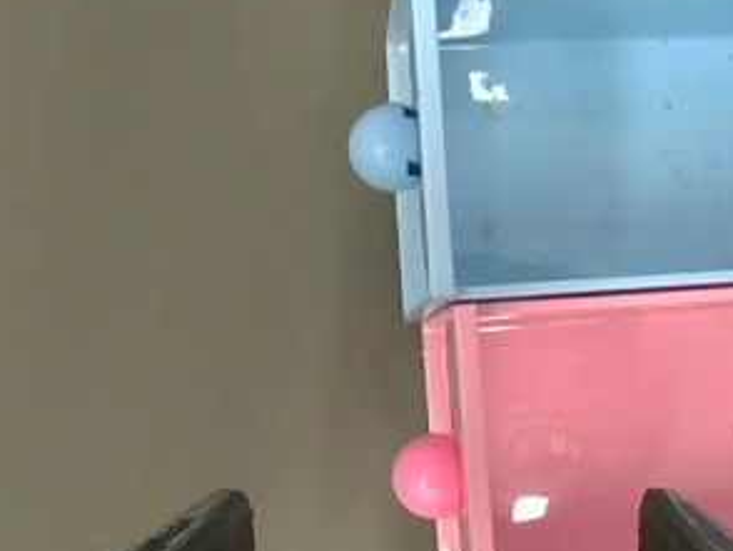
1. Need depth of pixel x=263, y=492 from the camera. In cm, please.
Maybe 25.1 cm.
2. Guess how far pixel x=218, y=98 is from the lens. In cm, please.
Approximately 25.5 cm.
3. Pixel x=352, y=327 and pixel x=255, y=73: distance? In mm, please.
68 mm or so.
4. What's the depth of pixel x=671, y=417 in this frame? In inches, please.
Close to 10.0 in.
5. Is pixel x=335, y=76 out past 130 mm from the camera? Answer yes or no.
yes
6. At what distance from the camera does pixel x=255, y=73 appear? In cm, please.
I'd say 25.5 cm.
